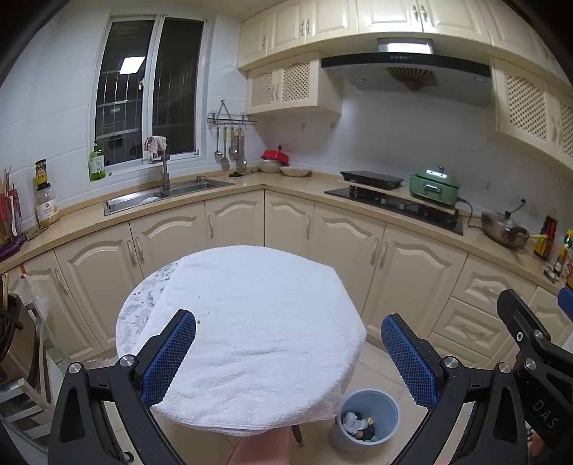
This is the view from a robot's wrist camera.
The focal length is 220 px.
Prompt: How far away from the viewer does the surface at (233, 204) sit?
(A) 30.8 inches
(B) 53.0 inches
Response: B

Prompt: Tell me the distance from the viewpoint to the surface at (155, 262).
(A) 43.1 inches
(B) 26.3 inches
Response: A

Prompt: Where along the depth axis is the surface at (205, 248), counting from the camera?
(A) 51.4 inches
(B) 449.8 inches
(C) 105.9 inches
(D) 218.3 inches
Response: A

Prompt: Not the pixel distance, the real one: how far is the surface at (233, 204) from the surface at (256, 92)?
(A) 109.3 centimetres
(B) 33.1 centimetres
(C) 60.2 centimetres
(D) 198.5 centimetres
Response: A

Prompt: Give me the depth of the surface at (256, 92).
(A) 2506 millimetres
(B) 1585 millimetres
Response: B

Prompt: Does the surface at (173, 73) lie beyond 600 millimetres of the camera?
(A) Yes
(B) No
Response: A

